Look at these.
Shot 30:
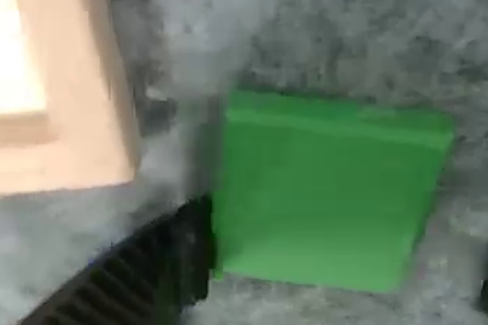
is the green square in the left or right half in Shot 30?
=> Right
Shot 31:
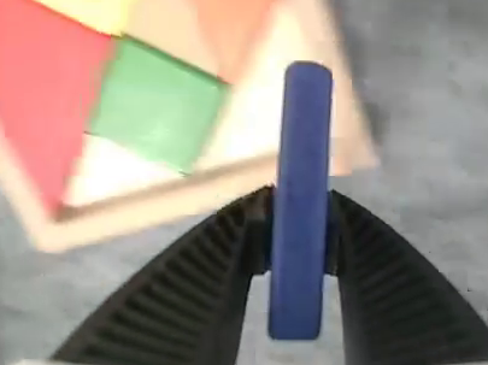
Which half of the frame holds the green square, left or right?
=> Left
